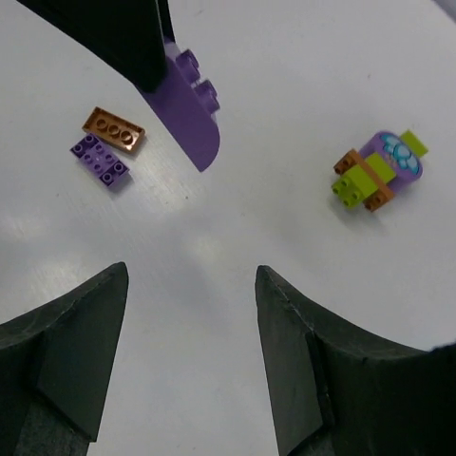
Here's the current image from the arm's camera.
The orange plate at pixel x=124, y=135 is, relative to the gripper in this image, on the left.
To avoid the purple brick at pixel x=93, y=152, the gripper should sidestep right.
